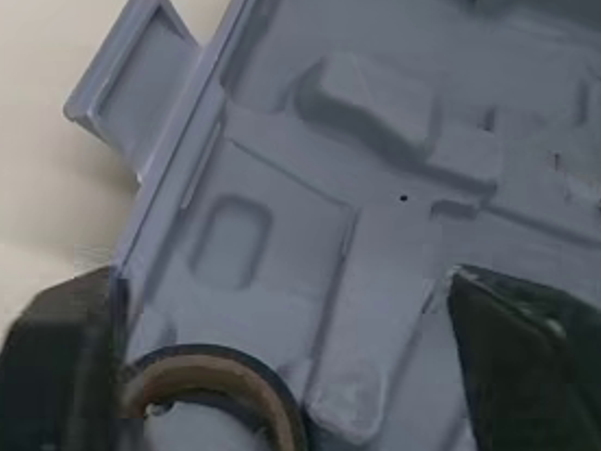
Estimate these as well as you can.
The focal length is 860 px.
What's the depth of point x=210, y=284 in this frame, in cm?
17.7 centimetres.

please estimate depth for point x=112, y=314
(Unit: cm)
8.2 centimetres.

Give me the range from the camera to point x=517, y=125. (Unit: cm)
21.9 centimetres.

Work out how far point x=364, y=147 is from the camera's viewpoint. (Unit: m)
0.200 metres.

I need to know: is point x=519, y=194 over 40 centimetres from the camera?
Nope.

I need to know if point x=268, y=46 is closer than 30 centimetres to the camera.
Yep.

